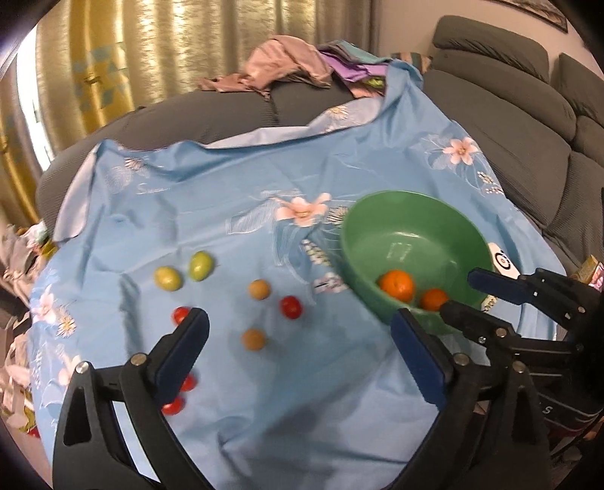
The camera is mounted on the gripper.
- Less than 20 cm from the camera: is that where pixel 125,291 is?
- No.
- At what distance from the camera does pixel 244,364 appear? Answer in a sentence.
- The depth of pixel 244,364 is 23.0 cm.
- How much distance separates the camera from pixel 368,303? Answer in a sentence.
- Pixel 368,303 appears at a camera distance of 23.6 cm.
- Please report the distance between the lens and pixel 325,221. Answer in a sentence.
- The distance between the lens and pixel 325,221 is 38.8 cm.
- Compute the depth of pixel 321,349 in camera coordinates. Answer in a sentence.
- The camera sees pixel 321,349 at a depth of 23.7 cm.
- Which of pixel 260,363 and pixel 167,182 is at the front, depth-wise? Answer in a sentence.
- Comparing how far pixel 260,363 and pixel 167,182 are from the camera, the nearer is pixel 260,363.
